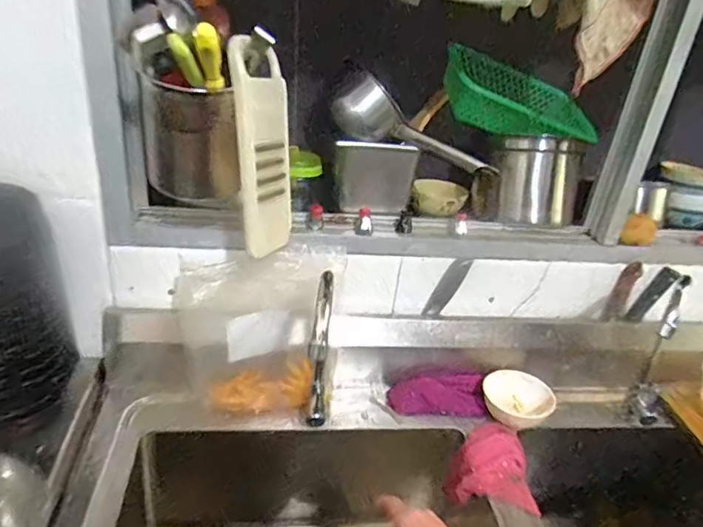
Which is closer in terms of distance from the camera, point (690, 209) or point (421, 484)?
point (421, 484)

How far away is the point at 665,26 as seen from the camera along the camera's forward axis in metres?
0.739

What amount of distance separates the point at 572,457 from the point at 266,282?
0.628 m

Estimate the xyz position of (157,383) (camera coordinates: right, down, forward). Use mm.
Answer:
(-306, 188, 854)

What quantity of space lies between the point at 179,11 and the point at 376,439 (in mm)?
729

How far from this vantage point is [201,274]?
72.9 cm

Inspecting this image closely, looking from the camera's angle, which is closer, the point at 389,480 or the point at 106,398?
the point at 106,398

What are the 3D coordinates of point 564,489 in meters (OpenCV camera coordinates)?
(0.382, 0.405, 0.970)

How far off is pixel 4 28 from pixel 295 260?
1.478 ft

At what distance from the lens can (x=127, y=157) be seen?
754 millimetres

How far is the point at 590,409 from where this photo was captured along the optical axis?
0.944 m

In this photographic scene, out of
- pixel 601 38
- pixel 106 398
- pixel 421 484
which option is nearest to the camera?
pixel 601 38

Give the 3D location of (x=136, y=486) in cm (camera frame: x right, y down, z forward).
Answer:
(-33.0, 34.3, 83.3)

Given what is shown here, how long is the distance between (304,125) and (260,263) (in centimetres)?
28.5

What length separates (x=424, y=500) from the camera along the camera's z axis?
908mm

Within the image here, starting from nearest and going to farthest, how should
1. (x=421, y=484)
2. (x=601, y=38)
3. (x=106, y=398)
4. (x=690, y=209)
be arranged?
(x=601, y=38), (x=106, y=398), (x=421, y=484), (x=690, y=209)

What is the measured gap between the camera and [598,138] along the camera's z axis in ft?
2.806

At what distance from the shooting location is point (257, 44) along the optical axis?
0.598 metres

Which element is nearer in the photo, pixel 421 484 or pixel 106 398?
pixel 106 398

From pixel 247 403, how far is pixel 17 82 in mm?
545

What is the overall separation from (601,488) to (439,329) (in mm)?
393

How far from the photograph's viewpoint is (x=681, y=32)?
74.0 cm

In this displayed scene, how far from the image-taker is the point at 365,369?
925 millimetres
